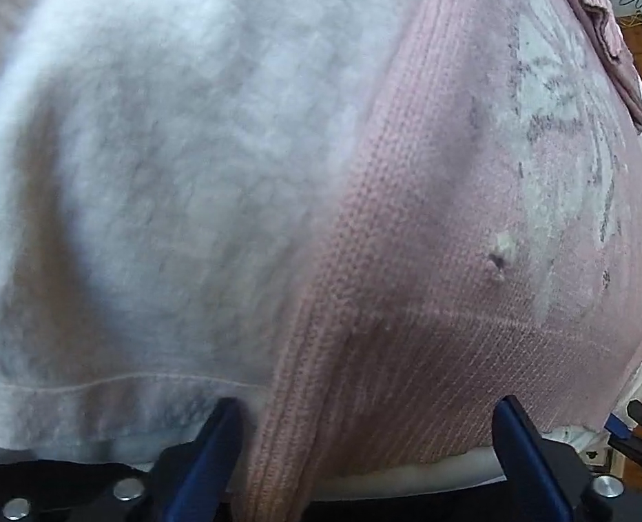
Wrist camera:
| point x=325, y=147 depth (from camera) (cm) | 7.9 |
| point x=602, y=199 → point x=463, y=408 length (cm) | 14.0 |
| camera-to-point x=459, y=311 distance (cm) | 10.7 |
| camera depth of point x=602, y=199 (cm) | 18.9 |
| point x=633, y=276 depth (from camera) (cm) | 25.6 |
| camera range to point x=333, y=138 (cm) | 8.0 |
| point x=463, y=408 camera depth (cm) | 14.3 |
